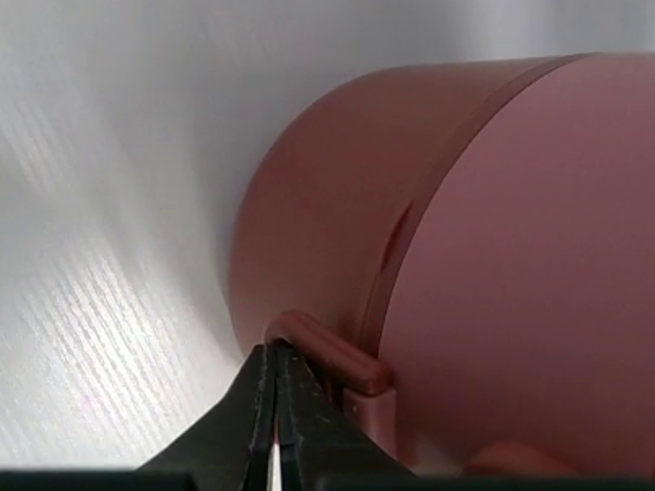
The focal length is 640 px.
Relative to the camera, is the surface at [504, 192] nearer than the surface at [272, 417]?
No
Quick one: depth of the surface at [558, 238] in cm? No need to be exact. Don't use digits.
Eleven centimetres
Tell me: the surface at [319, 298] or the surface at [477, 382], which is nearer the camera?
The surface at [477, 382]
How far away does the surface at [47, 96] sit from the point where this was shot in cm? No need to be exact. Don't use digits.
Eighteen centimetres
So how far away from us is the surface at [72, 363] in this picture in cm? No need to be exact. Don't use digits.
Twenty centimetres
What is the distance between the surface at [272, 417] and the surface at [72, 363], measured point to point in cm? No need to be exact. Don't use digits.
Twelve centimetres
